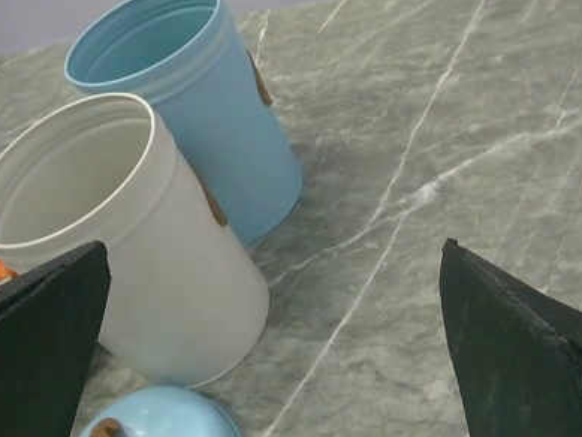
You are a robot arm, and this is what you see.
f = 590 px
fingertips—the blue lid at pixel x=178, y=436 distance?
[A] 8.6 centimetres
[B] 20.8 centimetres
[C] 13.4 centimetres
B
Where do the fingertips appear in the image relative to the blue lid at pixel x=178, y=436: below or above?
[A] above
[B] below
A
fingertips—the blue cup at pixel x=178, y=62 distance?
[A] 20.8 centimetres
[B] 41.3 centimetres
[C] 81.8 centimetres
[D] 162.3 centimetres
A
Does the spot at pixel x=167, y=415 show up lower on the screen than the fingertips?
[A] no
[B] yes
B
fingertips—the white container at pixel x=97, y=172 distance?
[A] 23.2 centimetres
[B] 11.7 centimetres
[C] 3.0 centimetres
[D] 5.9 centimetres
A
